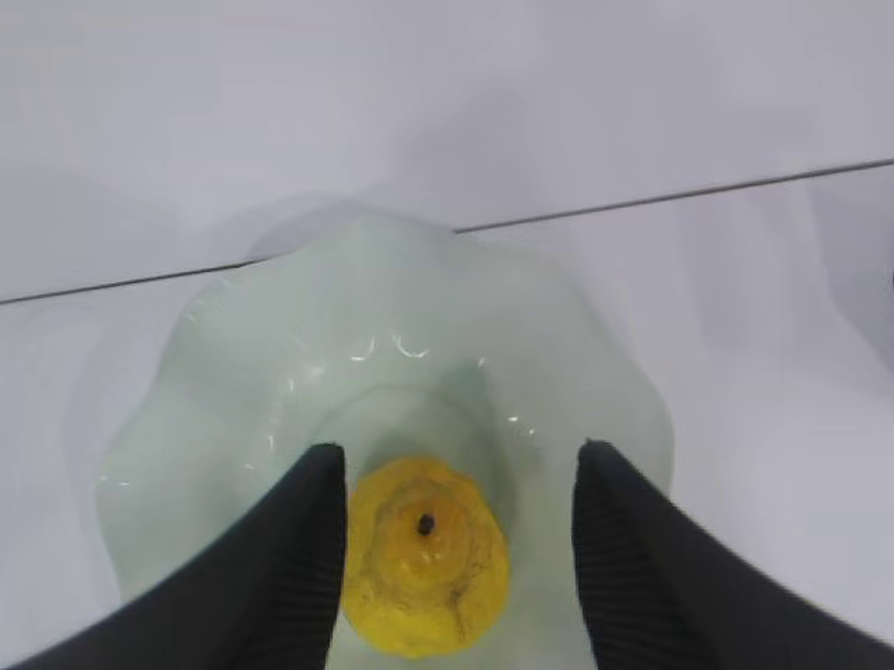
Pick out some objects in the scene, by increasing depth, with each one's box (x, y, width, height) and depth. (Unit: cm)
1. yellow round fruit: [342, 458, 168, 201], 22.6 cm
2. pale green scalloped bowl: [96, 215, 576, 454], 31.2 cm

